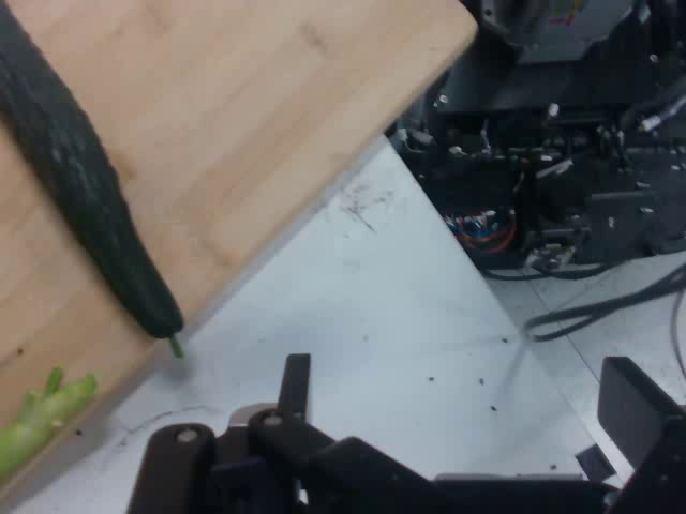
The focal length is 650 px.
- What's the camera depth reading for the board @ (x=248, y=129) (cm)? Just the number. If something is missing from the image, reply not visible.
= 34.7
- For this image, is point (x=153, y=330) less than 15 centimeters away from the camera?
= Nope
- Could you tell me how far apart point (x=23, y=373) and point (x=127, y=53) really are (cm)? Just the number.
= 17.5
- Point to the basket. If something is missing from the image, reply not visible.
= not visible
